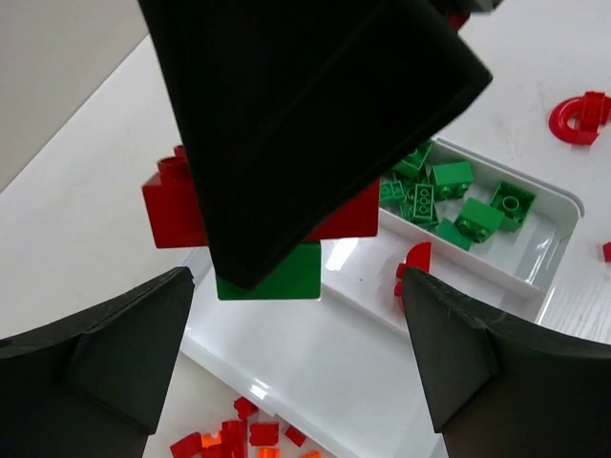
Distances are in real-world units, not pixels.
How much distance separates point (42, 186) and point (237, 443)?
351 mm

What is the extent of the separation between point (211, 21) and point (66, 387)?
0.08 m

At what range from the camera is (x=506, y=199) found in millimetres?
322

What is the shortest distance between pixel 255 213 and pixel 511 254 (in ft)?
1.00

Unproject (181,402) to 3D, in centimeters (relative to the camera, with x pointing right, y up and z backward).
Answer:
(-11.0, -14.6, -32.1)

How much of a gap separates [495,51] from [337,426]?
0.42m

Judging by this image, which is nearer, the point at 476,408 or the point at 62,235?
the point at 476,408

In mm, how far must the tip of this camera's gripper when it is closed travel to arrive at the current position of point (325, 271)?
193

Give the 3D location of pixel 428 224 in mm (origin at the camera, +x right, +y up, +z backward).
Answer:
(105, 8, -327)

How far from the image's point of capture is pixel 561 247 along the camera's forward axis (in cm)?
31.2

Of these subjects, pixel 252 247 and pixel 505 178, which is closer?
pixel 252 247

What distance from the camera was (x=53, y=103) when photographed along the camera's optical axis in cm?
42.3

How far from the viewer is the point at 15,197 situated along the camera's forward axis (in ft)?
1.37

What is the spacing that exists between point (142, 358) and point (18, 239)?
1.294 ft

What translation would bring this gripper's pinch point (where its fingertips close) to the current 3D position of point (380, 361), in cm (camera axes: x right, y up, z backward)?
(6.6, -9.0, -16.1)

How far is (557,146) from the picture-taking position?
1.189 feet

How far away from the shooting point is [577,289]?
1.032ft

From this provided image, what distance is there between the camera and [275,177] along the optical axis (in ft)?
0.28

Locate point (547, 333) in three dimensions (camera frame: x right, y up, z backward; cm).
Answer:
(5.2, -2.2, -8.0)

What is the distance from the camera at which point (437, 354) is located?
10.6 cm

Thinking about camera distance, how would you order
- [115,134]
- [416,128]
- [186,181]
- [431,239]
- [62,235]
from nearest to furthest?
1. [416,128]
2. [186,181]
3. [431,239]
4. [62,235]
5. [115,134]

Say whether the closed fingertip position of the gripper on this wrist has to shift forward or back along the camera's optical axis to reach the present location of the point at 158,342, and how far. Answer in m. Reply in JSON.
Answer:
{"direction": "back", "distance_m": 0.032}

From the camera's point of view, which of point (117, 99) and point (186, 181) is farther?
point (117, 99)

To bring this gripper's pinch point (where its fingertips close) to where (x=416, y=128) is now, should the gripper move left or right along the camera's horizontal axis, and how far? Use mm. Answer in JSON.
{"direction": "right", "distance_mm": 28}

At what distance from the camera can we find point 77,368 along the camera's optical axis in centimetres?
7.7

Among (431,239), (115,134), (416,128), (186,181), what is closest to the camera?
(416,128)
